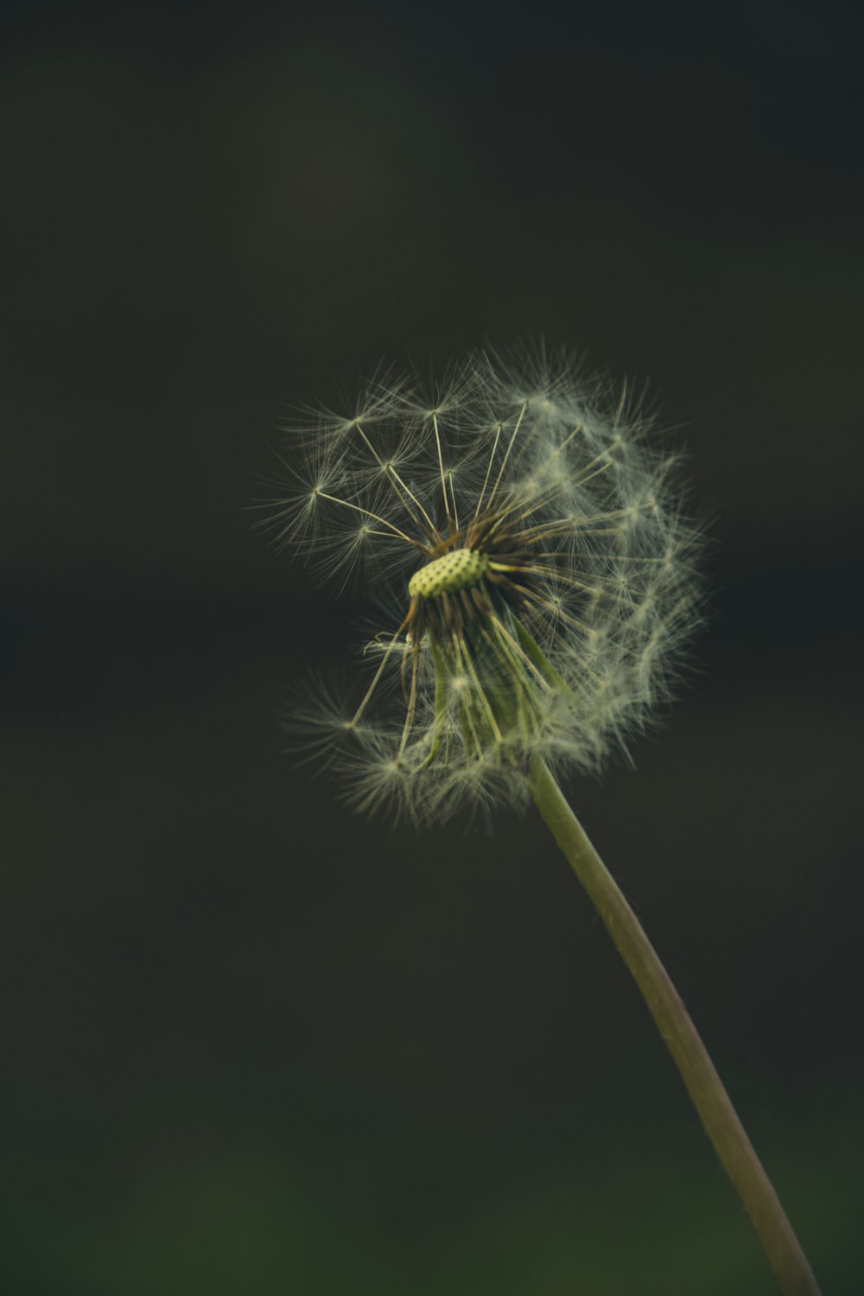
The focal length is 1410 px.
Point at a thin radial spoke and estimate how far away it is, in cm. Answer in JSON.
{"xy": [441, 469], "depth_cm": 13.6}
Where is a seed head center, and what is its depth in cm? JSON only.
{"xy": [448, 573], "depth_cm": 12.4}
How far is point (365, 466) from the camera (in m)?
0.148
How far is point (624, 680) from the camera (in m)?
0.143
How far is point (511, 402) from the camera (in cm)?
15.1
